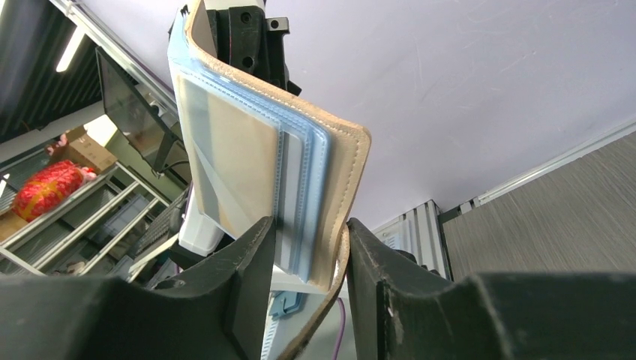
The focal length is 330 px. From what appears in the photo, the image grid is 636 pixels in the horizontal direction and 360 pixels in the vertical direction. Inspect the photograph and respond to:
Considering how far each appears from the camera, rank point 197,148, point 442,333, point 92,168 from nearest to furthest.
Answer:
point 442,333, point 197,148, point 92,168

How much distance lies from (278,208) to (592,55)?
65.8 cm

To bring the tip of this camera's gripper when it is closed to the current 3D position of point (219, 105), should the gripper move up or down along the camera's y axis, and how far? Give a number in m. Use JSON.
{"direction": "up", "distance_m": 0.052}

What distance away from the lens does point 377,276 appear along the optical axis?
0.260 ft

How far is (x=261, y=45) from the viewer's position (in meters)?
0.232

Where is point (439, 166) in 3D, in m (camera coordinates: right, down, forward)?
(0.272, -0.039, 0.703)

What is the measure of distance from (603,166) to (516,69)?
211 millimetres

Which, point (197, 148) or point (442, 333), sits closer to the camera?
point (442, 333)

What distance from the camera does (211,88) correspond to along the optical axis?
0.138m

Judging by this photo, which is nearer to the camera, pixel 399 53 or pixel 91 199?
pixel 399 53

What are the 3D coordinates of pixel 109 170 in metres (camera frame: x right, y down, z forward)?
(-2.434, -0.160, 3.839)

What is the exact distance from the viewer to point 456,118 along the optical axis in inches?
25.13

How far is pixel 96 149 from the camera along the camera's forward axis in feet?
12.361

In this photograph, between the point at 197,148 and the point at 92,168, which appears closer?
the point at 197,148

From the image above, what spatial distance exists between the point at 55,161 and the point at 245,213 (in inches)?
177.90

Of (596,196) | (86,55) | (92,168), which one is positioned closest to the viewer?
(596,196)

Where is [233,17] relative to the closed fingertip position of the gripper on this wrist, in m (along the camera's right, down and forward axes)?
(-0.053, -0.133, 0.074)

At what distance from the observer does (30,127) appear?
11.875 feet

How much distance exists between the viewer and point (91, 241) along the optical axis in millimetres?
3594

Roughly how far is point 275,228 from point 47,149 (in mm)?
4640

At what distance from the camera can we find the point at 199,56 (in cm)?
13.4

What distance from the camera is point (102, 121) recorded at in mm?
4045

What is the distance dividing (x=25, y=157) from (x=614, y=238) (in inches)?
186.98

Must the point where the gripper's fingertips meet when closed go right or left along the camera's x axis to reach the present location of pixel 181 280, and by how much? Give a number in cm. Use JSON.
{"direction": "left", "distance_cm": 2.8}

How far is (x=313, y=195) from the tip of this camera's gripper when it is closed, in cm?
2.1

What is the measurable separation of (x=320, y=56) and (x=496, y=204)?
43.3 cm

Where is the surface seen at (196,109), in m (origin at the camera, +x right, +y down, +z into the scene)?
(-0.054, -0.034, 0.150)
